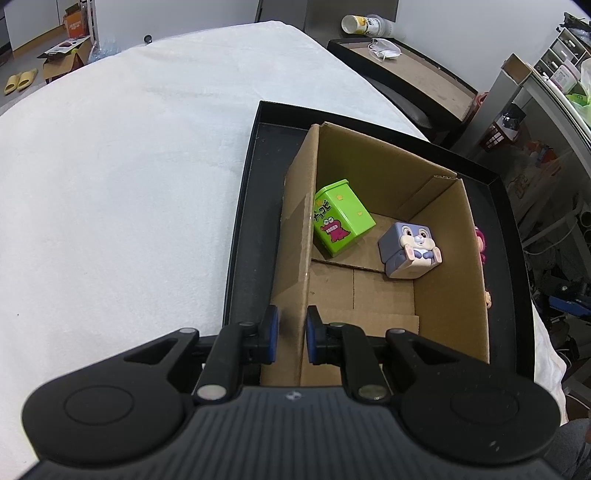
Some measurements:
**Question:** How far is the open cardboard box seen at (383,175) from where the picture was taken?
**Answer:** 0.237 meters

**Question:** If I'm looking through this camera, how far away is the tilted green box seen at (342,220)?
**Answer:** 0.220 meters

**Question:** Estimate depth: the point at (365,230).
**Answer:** 0.220 meters

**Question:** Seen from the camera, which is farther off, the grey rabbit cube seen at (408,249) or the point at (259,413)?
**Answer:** the grey rabbit cube seen at (408,249)

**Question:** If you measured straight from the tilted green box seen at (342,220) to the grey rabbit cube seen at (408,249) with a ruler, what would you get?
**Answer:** 0.067 meters

